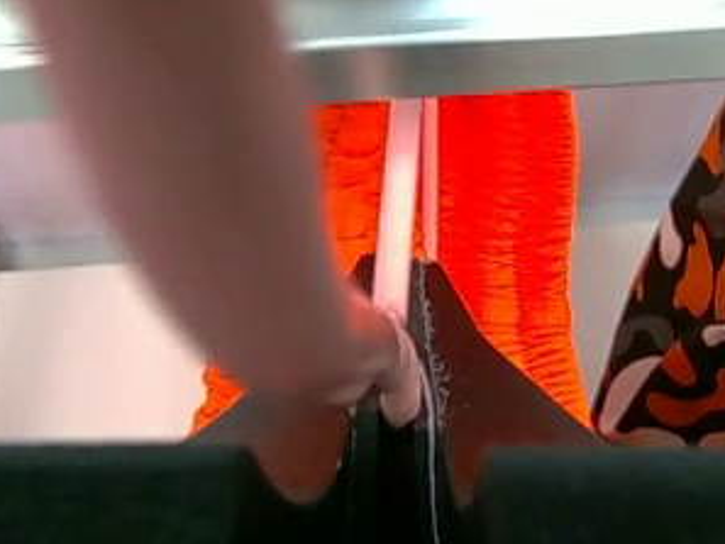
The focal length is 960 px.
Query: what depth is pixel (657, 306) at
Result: Roughly 407 millimetres from the viewpoint.
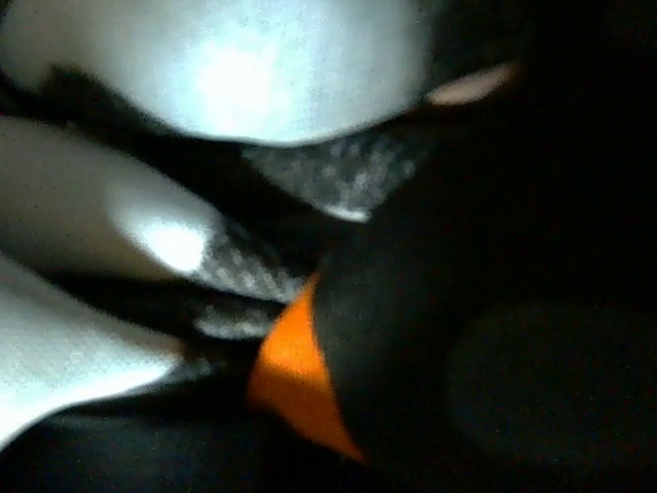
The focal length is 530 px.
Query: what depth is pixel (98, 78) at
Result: Roughly 80 millimetres from the viewpoint.
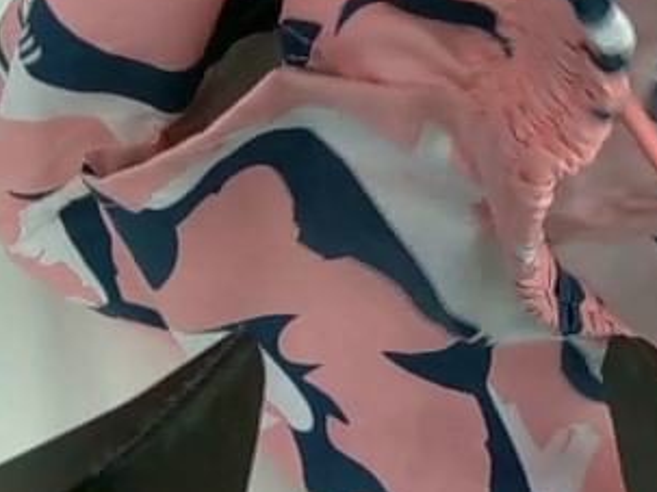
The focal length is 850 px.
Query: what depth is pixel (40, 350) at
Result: Roughly 473 millimetres from the viewpoint.
